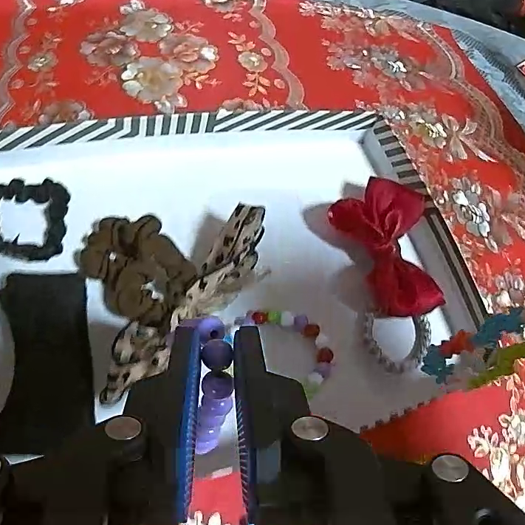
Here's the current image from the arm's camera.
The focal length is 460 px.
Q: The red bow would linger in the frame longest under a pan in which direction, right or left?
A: right
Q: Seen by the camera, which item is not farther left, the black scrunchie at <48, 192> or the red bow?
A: the red bow
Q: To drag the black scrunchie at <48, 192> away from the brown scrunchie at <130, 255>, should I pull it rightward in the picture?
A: no
